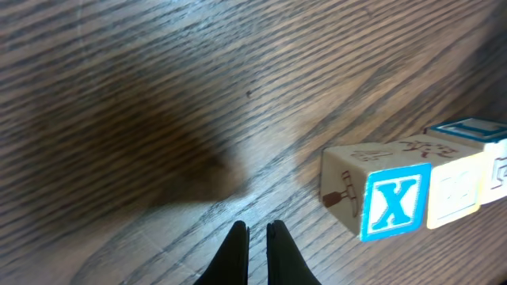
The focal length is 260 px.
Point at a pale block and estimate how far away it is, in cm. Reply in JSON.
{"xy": [374, 182], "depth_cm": 9.2}
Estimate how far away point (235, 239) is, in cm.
7.6
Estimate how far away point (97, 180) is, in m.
0.094
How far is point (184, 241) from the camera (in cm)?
11.1
